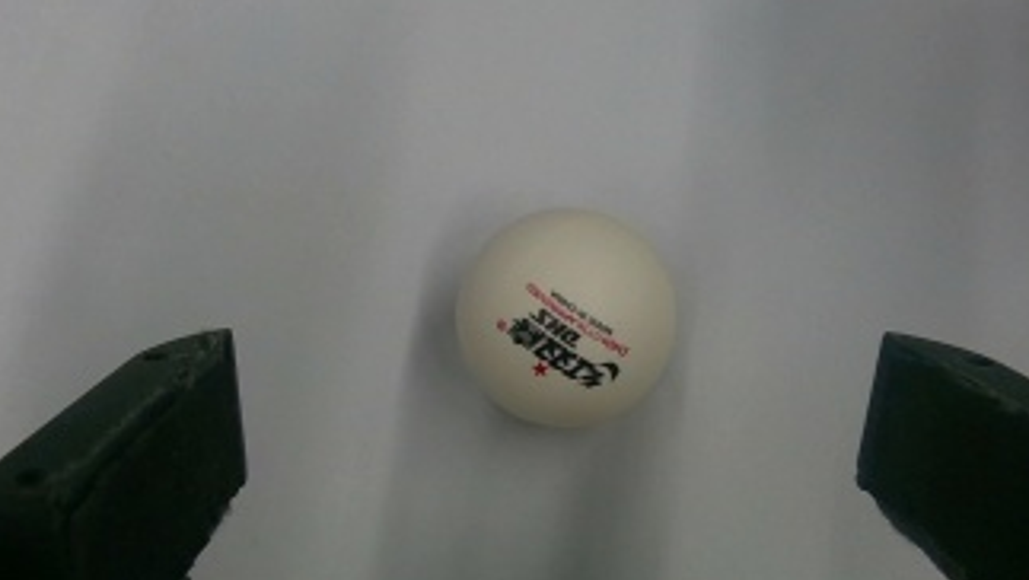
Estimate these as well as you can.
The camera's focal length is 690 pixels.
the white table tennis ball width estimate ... 37 mm
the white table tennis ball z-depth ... 112 mm
